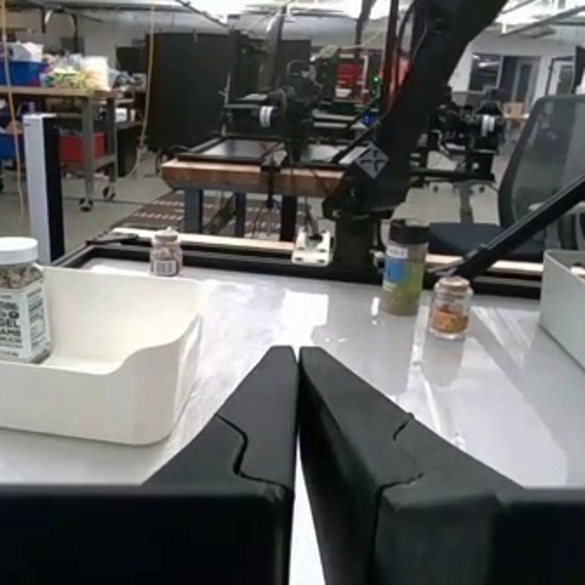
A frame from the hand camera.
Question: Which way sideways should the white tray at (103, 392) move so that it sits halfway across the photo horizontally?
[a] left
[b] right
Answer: [b]

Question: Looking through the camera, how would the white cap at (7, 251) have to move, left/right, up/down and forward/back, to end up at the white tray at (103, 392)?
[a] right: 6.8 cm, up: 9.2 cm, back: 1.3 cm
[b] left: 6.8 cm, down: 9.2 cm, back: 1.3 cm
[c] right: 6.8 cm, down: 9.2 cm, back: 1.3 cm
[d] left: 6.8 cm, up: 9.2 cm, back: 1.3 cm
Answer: [c]

